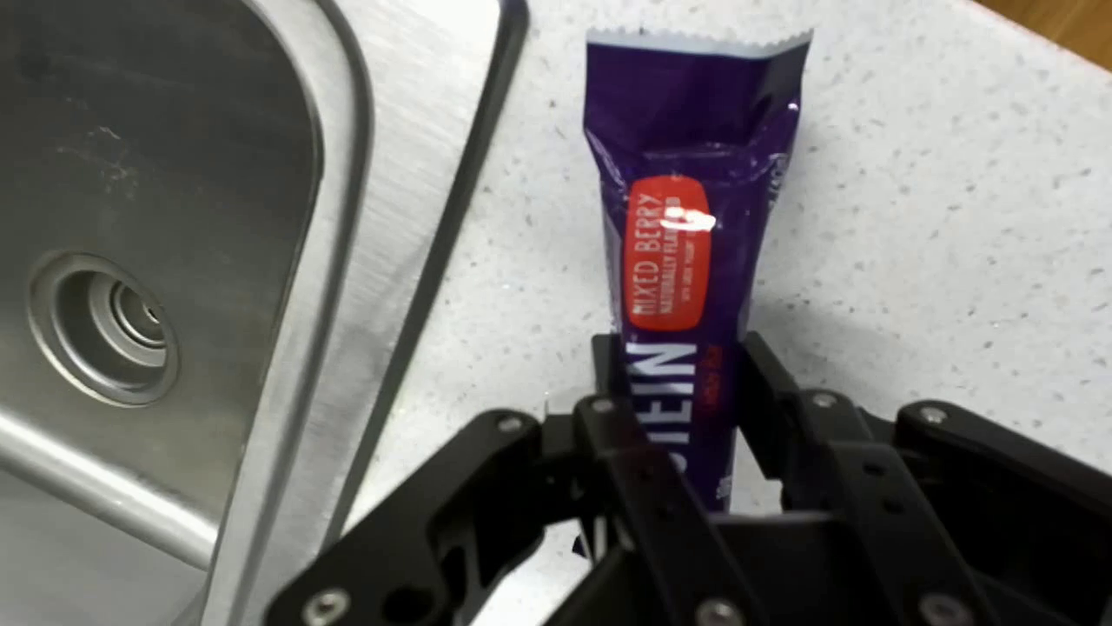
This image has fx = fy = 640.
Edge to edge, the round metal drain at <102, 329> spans 0.109 meters.
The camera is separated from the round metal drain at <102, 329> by 0.422 meters.
